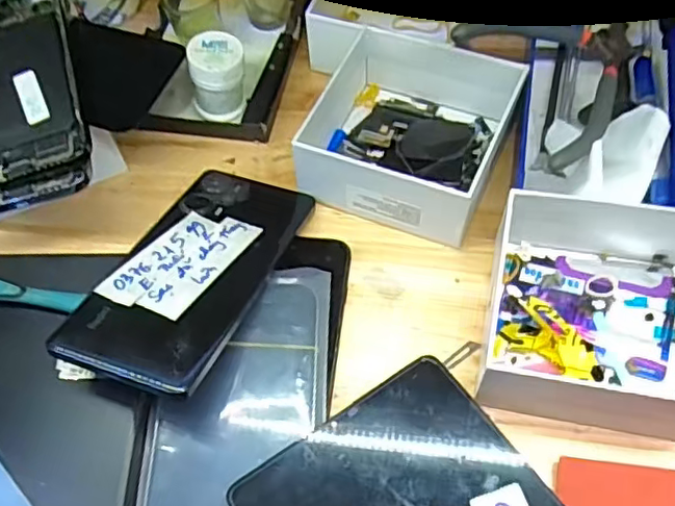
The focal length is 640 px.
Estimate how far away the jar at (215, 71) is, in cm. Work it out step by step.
Edges: (214, 30), (217, 122)
Real size across the line of sight ≈ 5.8 cm
Size in the image = √((217 - 214)² + (122 - 30)²) = 92 px
Depth = focal length · real size / size in the image = 640 · 5.8 / 92 = 40.3 cm
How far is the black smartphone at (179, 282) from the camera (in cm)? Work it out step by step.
Edges: (284, 188), (108, 377)
Real size across the line of sight ≈ 13.5 cm
Size in the image = √((284 - 108)² + (377 - 188)²) = 258 px
Depth = focal length · real size / size in the image = 640 · 13.5 / 258 = 33.5 cm
